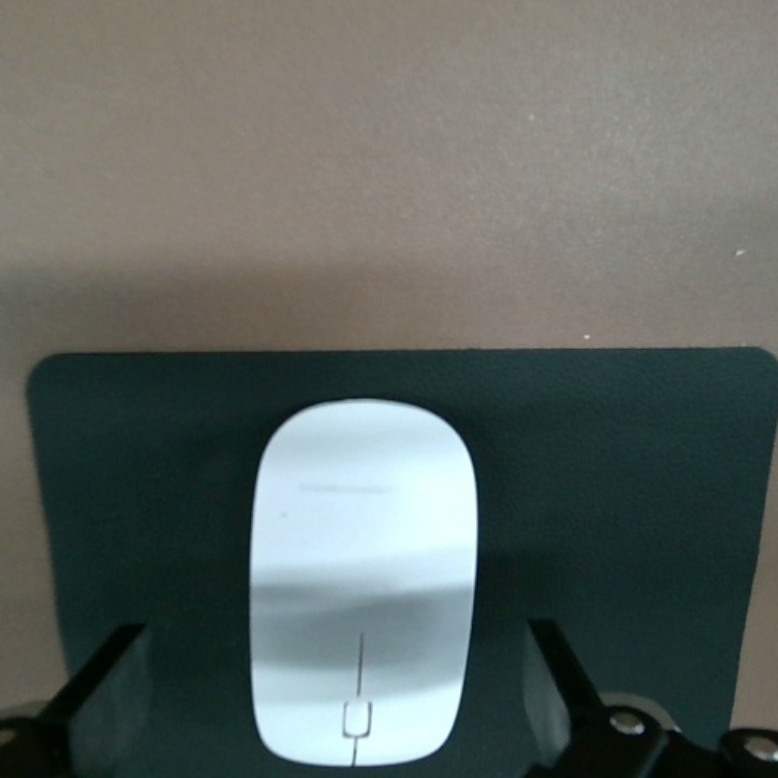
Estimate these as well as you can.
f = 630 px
(1) Can the camera see the white mouse right now?
Solution: yes
